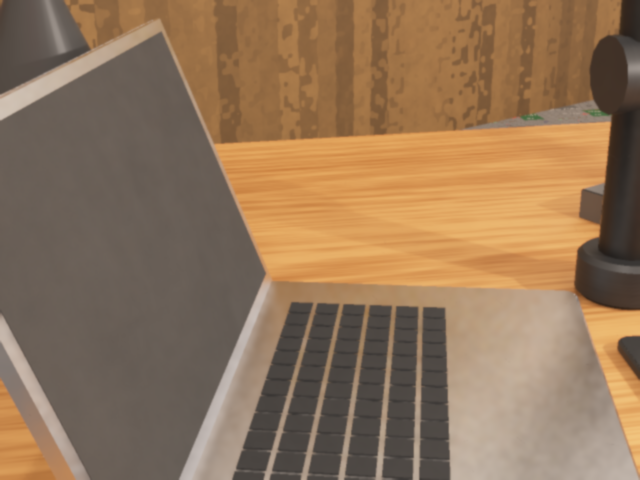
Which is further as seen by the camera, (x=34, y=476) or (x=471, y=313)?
(x=471, y=313)

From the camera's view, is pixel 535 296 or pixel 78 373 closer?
pixel 78 373

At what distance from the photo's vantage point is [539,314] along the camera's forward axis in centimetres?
65.3

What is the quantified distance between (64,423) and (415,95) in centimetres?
317.8

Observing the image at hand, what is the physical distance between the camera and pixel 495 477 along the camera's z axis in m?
0.475

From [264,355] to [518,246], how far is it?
301 mm

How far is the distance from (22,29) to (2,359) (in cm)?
26.0

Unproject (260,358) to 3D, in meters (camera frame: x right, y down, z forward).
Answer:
(-0.038, 0.076, 0.598)

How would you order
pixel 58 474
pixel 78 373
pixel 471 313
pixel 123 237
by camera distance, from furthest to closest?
pixel 471 313 → pixel 123 237 → pixel 78 373 → pixel 58 474

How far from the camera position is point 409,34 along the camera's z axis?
3.362m

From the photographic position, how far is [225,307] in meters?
0.599

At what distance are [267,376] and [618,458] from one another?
8.26 inches

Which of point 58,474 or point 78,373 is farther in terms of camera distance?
point 78,373

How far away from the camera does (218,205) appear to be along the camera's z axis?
64.8 cm

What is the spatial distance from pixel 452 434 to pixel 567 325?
0.164 m

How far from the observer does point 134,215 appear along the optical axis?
509 mm

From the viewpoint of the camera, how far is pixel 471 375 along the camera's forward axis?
0.574m

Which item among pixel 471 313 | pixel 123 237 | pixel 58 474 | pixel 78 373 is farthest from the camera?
pixel 471 313

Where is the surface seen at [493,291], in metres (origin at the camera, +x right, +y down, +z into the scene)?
(0.129, 0.038, 0.691)

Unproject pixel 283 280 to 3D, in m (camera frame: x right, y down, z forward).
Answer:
(-0.029, 0.032, 0.745)

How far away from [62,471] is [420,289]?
0.371 metres

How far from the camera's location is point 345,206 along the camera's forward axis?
35.94 inches

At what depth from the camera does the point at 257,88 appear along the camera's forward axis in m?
3.031
